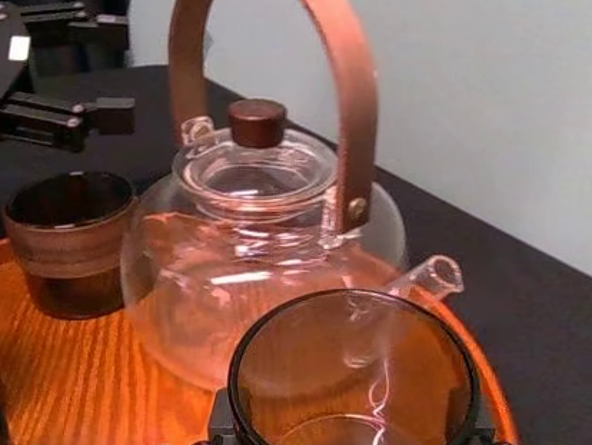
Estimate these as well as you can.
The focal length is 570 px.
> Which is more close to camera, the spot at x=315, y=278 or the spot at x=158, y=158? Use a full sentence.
Depth-wise, of the spot at x=315, y=278 and the spot at x=158, y=158, the nearer is the spot at x=315, y=278.
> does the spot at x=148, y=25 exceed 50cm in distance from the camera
yep
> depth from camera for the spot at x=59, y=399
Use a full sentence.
The distance between the camera and the spot at x=59, y=399 comes out to 26.9cm.
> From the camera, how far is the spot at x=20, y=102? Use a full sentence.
Along the camera's viewing axis, the spot at x=20, y=102 is 29.3cm out.
